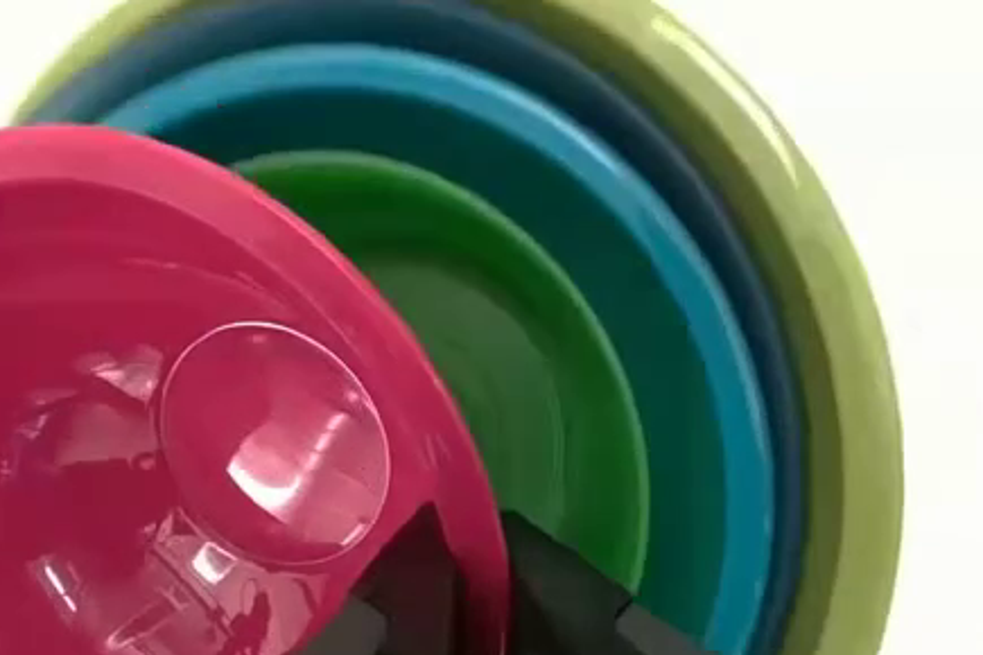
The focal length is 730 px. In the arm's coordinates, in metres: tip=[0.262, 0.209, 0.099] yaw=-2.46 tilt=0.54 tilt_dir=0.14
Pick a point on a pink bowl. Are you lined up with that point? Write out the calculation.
Pink bowl: at (105, 452)
Where the gripper would land: (610, 451)
Offset right in the image ~ -0.081 m
Offset up in the image ~ 0.006 m
Image right, in the arm's axes = (cos(yaw), sin(yaw)) = (cos(-2.46), sin(-2.46)) = (-0.777, -0.630)
Image up, in the arm's axes = (-sin(yaw), cos(yaw)) = (0.630, -0.777)
Move = offset right * image right + offset up * image up = -0.081 * (-0.777, -0.630) + 0.006 * (0.630, -0.777) = (0.067, 0.046) m
New position = tip + move = (0.262, 0.209) + (0.067, 0.046) = (0.329, 0.255) m
Length of the move = sqrt(0.067**2 + 0.046**2) = 0.081 m
Lined up (within 0.02 m)? 0.081 >= 0.02, so no
